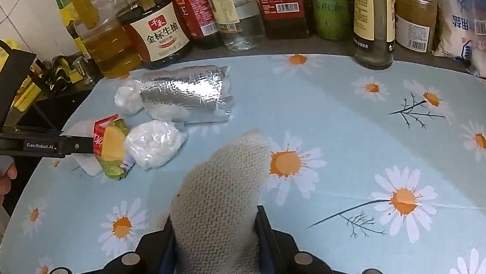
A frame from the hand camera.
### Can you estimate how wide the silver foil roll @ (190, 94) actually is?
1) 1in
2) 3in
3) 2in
3)

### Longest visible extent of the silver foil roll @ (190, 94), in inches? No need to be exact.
3in

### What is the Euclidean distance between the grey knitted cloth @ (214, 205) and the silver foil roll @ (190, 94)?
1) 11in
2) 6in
2)

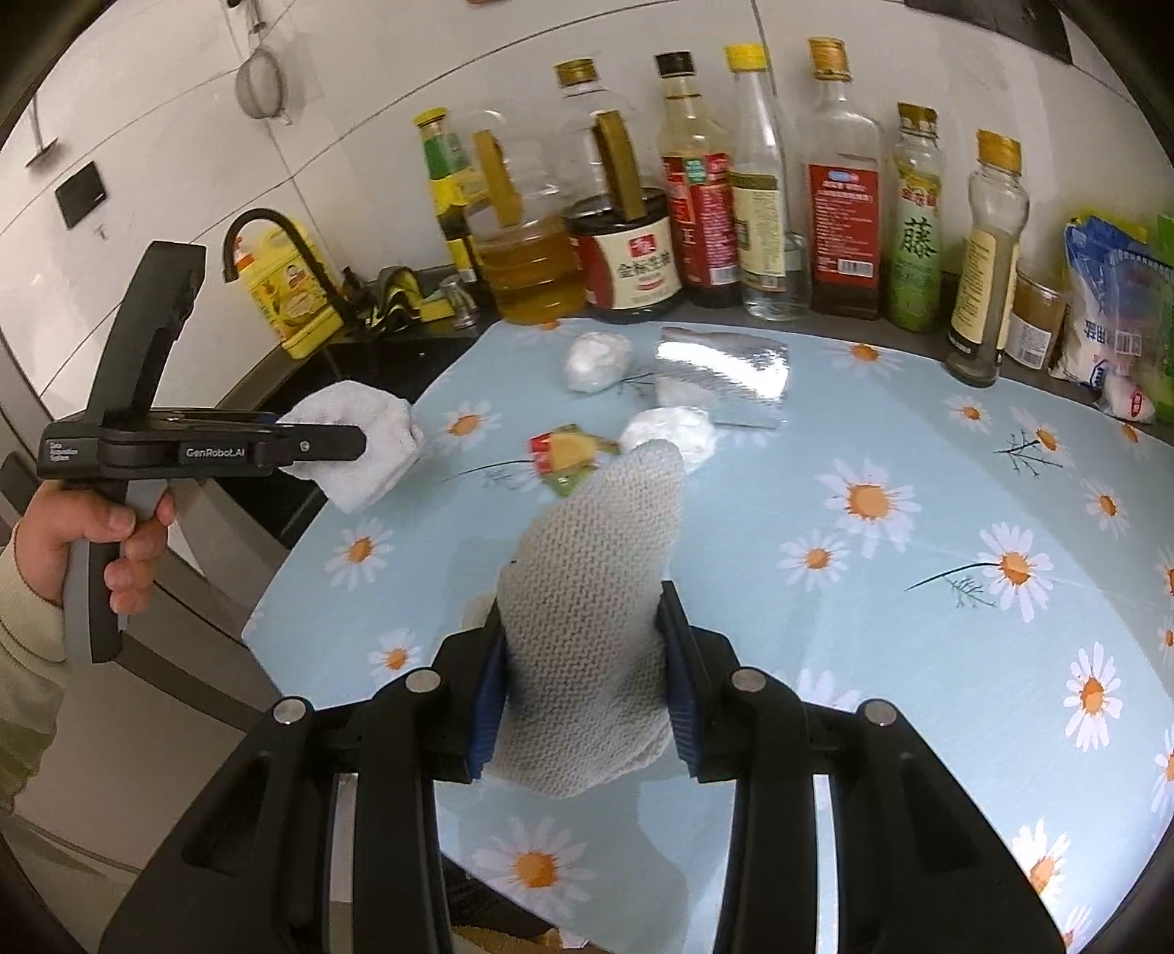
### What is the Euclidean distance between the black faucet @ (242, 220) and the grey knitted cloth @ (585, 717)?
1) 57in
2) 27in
2)

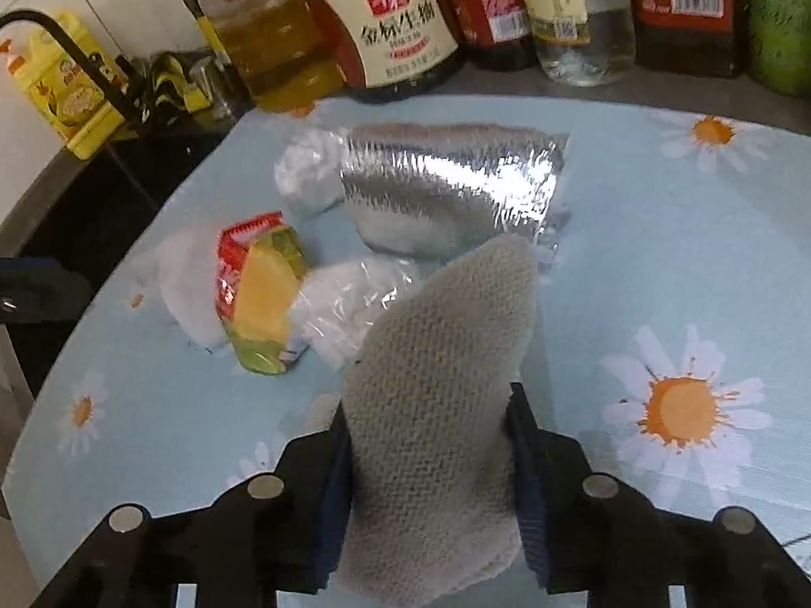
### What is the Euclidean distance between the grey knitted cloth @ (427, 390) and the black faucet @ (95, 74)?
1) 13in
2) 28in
2)

